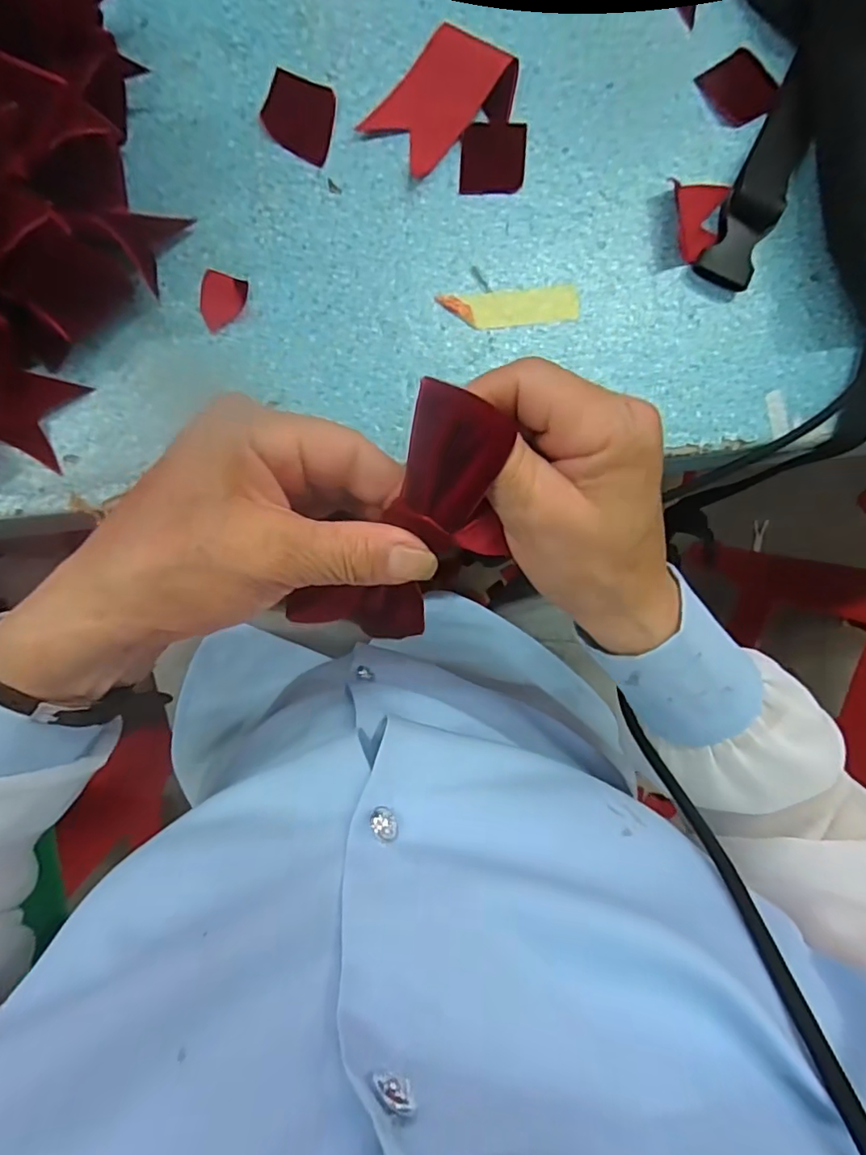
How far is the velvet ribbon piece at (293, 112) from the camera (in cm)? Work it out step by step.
Endpoints: (261, 107), (332, 136)
True size ~ 3.7 cm
Size in the image = sqrt((332 - 261)**2 + (136 - 107)**2) = 77 px
Focal length ~ 550 px
Distance from the camera = focal length * true size / size in the image = 550 * 3.7 / 77 = 26.4 cm
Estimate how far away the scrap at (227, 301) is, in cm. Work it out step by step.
Endpoints: (214, 270), (214, 333)
True size ~ 3.1 cm
Size in the image = 333 - 270 = 63 px
Distance from the camera = focal length * true size / size in the image = 550 * 3.1 / 63 = 27.1 cm
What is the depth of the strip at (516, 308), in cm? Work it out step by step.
Endpoints: (437, 304), (578, 292)
True size ~ 7.2 cm
Size in the image = sqrt((578 - 437)**2 + (304 - 292)**2) = 142 px
Distance from the camera = focal length * true size / size in the image = 550 * 7.2 / 142 = 27.9 cm
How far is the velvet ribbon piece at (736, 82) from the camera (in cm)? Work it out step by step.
Endpoints: (711, 109), (767, 71)
True size ~ 3.6 cm
Size in the image = sqrt((767 - 711)**2 + (109 - 71)**2) = 68 px
Distance from the camera = focal length * true size / size in the image = 550 * 3.6 / 68 = 29.1 cm
